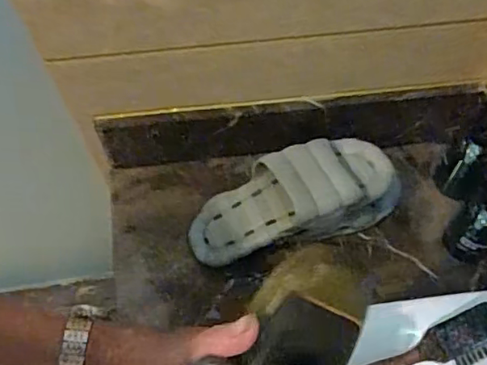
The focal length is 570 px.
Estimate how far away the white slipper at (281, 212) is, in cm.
74.2
